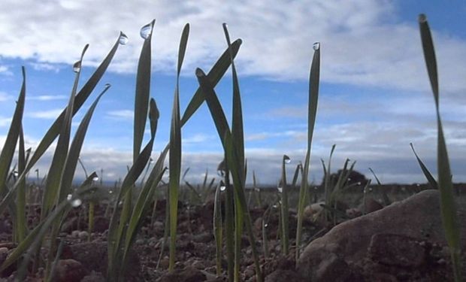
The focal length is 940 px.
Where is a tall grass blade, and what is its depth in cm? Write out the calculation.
Position in the image: (175, 150)
Opposite edges: (170, 270), (186, 24)
Span in the image = √((186 - 170)² + (270 - 24)²) = 247 px
Real span ≈ 9.0 cm
Distance = focal length × real span / span in the image = 940 × 9.0 / 247 = 34.3 cm
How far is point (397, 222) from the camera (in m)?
0.35
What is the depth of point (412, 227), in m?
0.34
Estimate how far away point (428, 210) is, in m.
0.35
